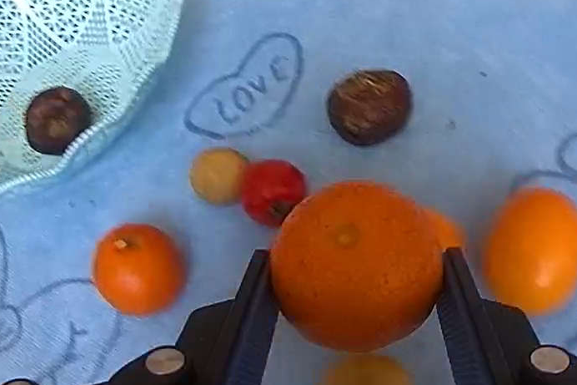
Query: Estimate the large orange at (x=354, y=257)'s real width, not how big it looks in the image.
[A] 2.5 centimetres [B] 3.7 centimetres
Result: B
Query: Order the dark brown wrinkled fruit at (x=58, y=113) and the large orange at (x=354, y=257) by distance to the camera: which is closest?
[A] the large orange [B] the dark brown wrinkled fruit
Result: A
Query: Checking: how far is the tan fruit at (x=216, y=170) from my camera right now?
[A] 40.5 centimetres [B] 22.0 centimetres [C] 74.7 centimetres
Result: B
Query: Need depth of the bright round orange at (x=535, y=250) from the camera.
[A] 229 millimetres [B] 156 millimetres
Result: B
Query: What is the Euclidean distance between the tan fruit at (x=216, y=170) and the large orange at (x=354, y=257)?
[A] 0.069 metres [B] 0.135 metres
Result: B
